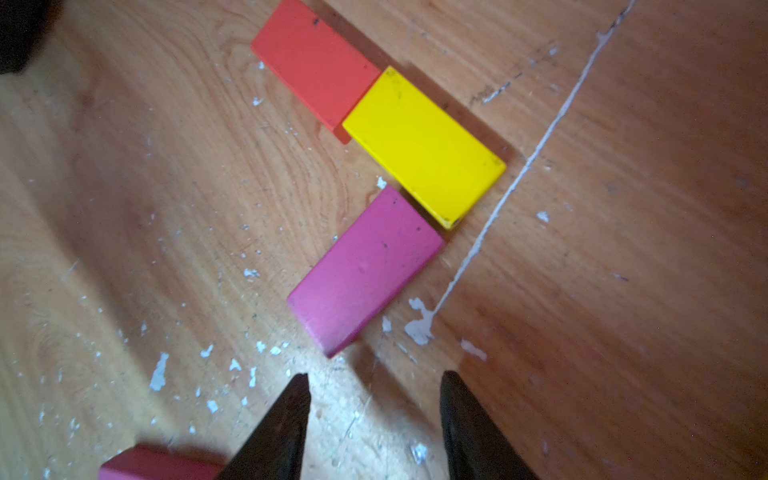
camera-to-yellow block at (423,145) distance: 3.9 in
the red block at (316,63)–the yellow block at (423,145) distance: 2.4 in
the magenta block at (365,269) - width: 1.2 in
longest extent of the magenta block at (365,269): 2.4 in
